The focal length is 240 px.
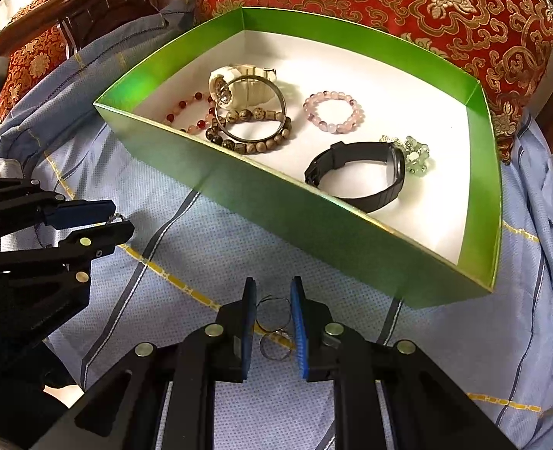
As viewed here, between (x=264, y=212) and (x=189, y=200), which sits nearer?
(x=264, y=212)

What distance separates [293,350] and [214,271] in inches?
2.77

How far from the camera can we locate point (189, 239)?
15.7 centimetres

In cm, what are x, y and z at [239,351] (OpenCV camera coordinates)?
(-1.3, 4.2, 7.1)

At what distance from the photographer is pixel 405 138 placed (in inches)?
7.23

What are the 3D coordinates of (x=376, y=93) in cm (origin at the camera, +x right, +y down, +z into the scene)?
(10.5, -13.9, 20.6)

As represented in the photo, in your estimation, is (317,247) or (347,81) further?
(347,81)

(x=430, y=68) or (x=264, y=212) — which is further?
(x=430, y=68)

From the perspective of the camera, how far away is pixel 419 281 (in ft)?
0.314

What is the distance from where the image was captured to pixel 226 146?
18.0 centimetres

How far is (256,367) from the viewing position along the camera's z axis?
0.403 feet

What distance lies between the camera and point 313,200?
0.091 metres

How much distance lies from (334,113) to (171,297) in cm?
20.5

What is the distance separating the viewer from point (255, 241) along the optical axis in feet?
0.510

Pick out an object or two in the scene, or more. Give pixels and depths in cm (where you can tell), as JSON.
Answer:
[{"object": "silver ring", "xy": [274, 346]}, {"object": "thin wire ring", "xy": [274, 313]}, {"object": "black watch", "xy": [359, 182], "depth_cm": 16.8}, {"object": "white watch", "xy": [240, 83], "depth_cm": 17.2}]

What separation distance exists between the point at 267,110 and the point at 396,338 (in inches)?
8.07

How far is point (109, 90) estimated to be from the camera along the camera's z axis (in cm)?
13.2

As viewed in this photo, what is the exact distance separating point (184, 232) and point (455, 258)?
17.8 centimetres
